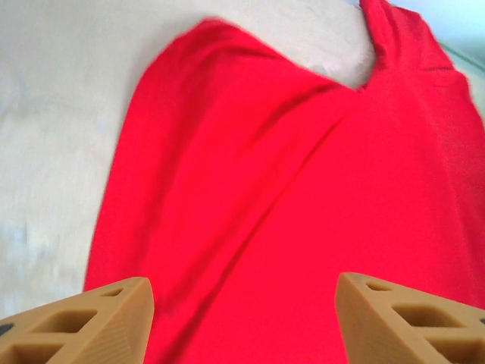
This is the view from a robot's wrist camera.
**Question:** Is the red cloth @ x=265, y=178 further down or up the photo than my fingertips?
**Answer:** Up

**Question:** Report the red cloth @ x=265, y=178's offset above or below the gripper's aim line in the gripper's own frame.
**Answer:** Down: 0.054 m

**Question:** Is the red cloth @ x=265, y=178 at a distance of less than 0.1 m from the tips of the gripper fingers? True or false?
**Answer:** False

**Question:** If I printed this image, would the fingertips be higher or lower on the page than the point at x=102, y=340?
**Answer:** Higher

